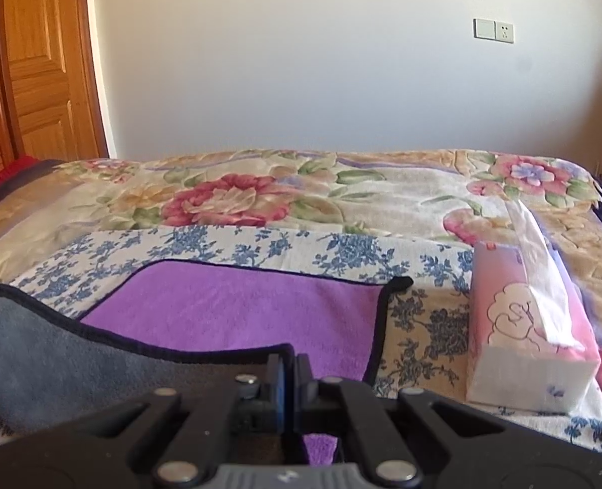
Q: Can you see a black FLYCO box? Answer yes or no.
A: No
Q: Which of these two is further from the camera: pixel [398, 344], pixel [333, 194]? Tell me briefly.
A: Pixel [333, 194], I'd say.
Q: which one closer to camera, the wooden door or pixel [41, 283]? Answer in a sentence. Don't guess: give 'None' if it isn't shown.
A: Pretty sure it's pixel [41, 283].
Q: How far does pixel [96, 261] lie from the point of view of this shot? Round it. Tell me briefly.
A: Around 45 centimeters.
